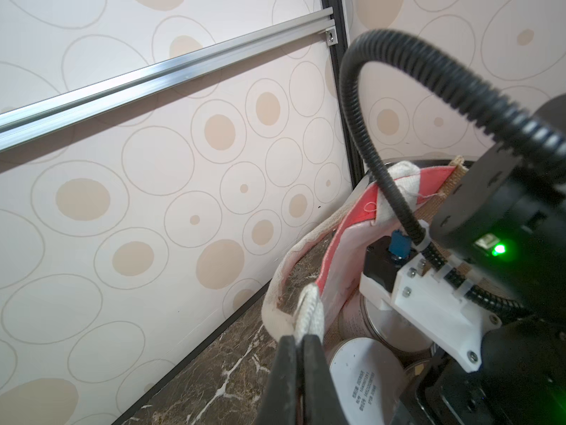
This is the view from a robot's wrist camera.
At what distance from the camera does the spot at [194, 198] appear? 45.0 centimetres
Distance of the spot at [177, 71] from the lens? 35.8 centimetres
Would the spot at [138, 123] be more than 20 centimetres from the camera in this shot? yes
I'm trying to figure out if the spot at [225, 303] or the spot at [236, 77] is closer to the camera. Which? the spot at [236, 77]
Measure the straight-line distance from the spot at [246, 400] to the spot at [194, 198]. 32.7 centimetres
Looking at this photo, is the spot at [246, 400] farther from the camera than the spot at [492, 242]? yes
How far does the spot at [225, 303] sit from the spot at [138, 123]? 36.8 centimetres
